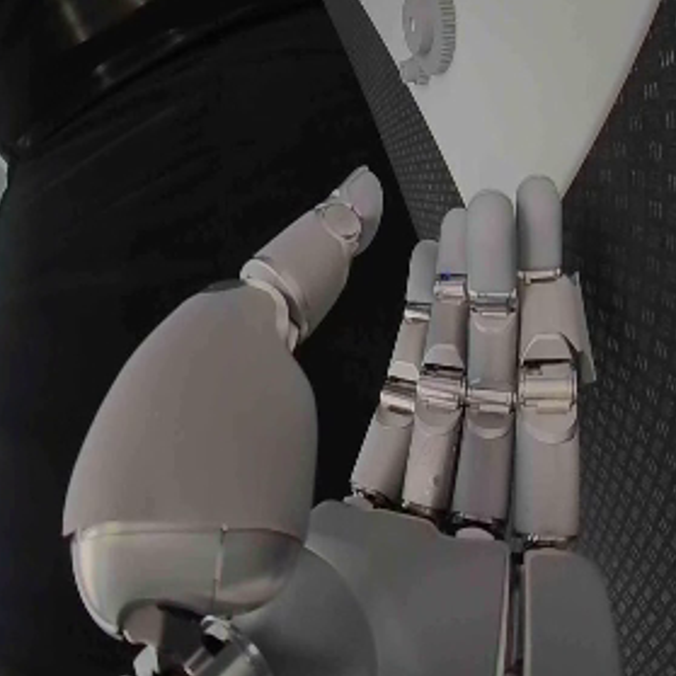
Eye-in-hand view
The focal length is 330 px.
[request] What distance separates pixel (308, 64) from the camera? Measure in mm.
[reply] 979 mm.
[request] What distance separates pixel (233, 241) from the camera? Measure in mm.
[reply] 848 mm.
[request] What distance separates pixel (132, 219) from the camera? Measure in mm.
[reply] 901 mm.
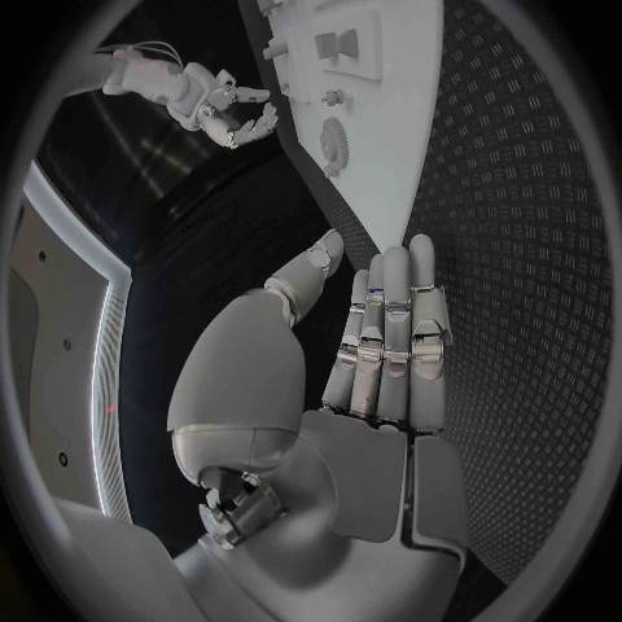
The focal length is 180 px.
[request] What distance separates pixel (369, 205) from the camera? Measure in mm.
[reply] 213 mm.
[request] What distance separates pixel (350, 132) from the camera? Measure in mm.
[reply] 171 mm.
[request] What distance separates pixel (463, 217) from the camera? Measure in mm.
[reply] 94 mm.
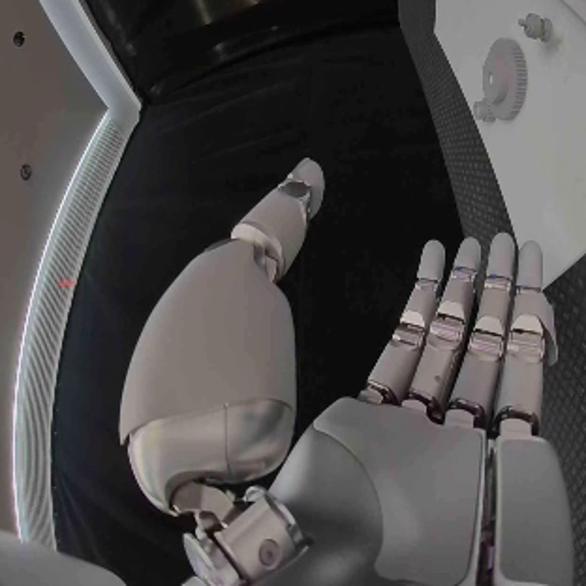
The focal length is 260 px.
[request] What distance separates pixel (271, 10) from the camera? Measure in mm.
[reply] 968 mm.
[request] What distance separates pixel (162, 57) from the camera? Measure in mm.
[reply] 1150 mm.
[request] What distance separates pixel (453, 132) from the camera? Measure in mm.
[reply] 311 mm.
